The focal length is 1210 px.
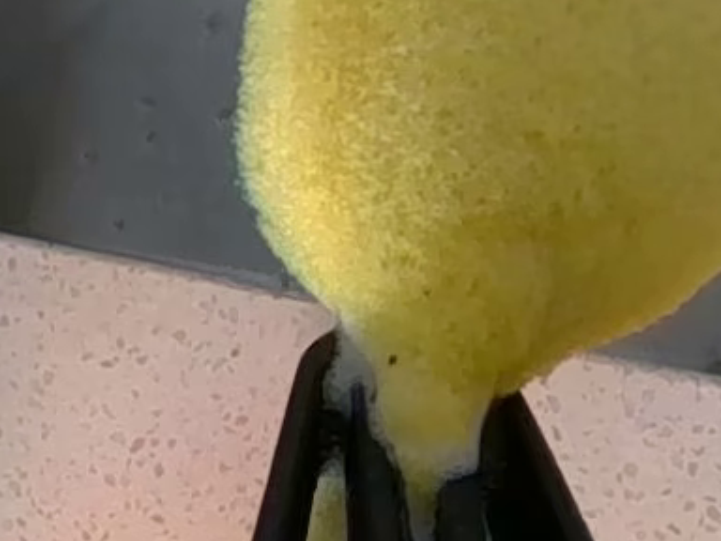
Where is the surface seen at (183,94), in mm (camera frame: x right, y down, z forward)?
(-93, -88, 626)

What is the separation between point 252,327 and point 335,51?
0.272 metres

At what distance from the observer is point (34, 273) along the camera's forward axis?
39.4cm

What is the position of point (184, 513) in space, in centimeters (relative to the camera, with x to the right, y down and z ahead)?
(-5.6, 7.6, 37.0)

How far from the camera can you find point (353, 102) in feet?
0.352

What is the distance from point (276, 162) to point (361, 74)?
0.43 inches

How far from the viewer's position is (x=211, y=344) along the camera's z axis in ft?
1.238

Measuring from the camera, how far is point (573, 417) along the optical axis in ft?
1.148

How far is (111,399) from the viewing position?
382 mm

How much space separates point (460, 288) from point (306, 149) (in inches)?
0.72

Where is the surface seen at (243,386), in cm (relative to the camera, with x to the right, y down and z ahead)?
(-3.8, 3.6, 37.2)

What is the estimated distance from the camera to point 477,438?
0.350 ft

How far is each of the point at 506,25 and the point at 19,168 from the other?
0.567 metres

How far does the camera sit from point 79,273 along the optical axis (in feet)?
1.282

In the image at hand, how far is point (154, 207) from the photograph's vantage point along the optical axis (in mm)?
620

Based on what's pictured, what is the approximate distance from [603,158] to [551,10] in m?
0.014

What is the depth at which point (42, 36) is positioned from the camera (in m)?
0.648
